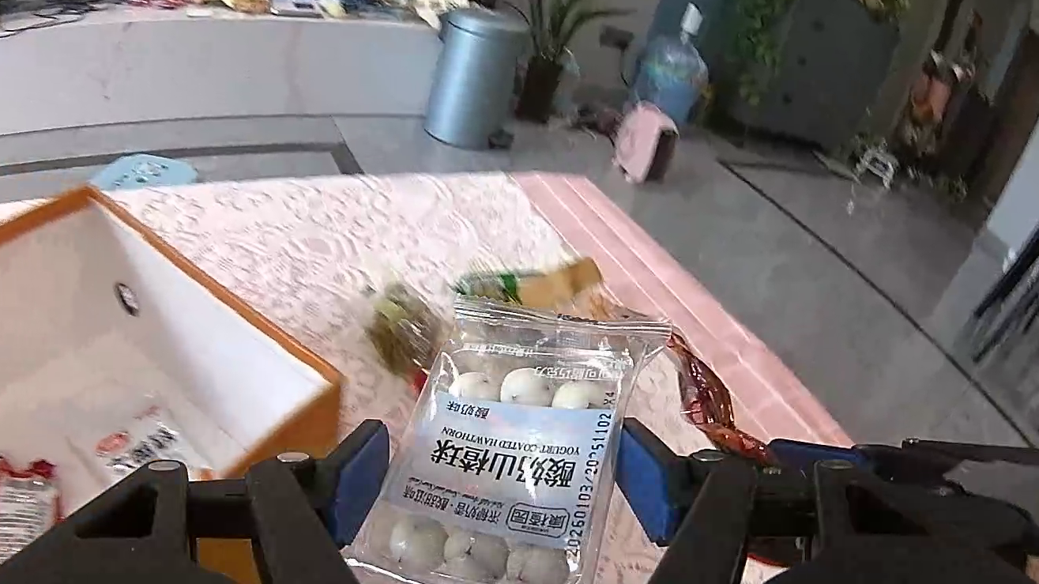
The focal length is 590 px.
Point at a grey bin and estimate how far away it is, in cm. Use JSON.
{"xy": [483, 43], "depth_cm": 159.2}
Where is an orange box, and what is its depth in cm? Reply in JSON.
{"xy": [13, 332], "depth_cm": 26.3}
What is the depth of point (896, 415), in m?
1.274
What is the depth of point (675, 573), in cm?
6.5
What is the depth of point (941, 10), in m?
3.195
